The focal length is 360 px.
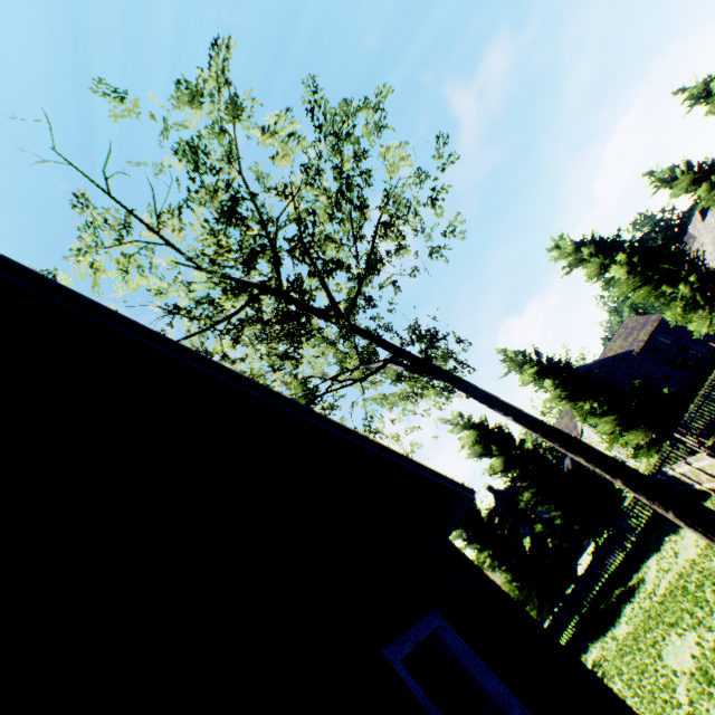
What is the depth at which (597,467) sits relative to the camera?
35.7 ft

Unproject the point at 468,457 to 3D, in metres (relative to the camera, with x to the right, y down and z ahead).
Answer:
(7.69, 6.92, 24.73)

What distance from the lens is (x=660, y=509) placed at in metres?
9.89

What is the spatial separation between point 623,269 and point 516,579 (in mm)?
21551

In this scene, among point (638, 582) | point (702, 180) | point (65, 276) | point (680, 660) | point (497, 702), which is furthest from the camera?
point (702, 180)

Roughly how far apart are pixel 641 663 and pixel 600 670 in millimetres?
3764

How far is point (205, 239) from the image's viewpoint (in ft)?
50.0

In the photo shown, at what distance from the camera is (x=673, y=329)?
164 ft

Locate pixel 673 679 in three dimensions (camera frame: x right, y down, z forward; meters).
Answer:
(6.63, 6.78, 7.52)

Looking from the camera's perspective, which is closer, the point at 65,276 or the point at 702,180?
the point at 65,276

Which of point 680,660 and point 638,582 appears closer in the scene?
point 680,660

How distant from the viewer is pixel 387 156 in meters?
17.4

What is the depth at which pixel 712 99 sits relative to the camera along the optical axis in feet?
85.4

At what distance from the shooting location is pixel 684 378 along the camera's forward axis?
39875 mm

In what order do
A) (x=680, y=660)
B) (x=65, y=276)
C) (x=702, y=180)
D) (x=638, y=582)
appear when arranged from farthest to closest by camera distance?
(x=702, y=180) > (x=638, y=582) > (x=65, y=276) > (x=680, y=660)

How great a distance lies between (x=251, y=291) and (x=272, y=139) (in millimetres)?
6886

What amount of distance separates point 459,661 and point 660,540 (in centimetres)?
1791

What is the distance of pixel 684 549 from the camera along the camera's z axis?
39.5 feet

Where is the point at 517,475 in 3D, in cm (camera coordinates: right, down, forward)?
(980, 721, 2186)

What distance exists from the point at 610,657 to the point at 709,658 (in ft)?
22.0

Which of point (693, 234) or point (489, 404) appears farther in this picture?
point (693, 234)

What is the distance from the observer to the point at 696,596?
29.0ft

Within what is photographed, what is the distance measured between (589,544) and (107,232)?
4907cm
